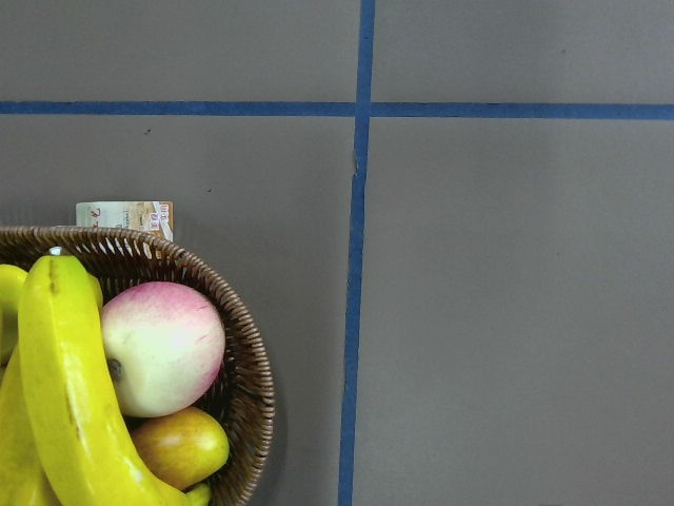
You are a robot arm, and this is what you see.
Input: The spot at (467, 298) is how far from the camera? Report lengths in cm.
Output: 33.9 cm
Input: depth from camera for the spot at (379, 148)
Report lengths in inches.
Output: 13.6 in
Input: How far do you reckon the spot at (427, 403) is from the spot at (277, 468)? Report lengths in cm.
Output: 11.9 cm
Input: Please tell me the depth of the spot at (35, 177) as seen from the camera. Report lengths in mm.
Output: 376 mm
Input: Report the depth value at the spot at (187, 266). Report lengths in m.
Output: 0.319 m
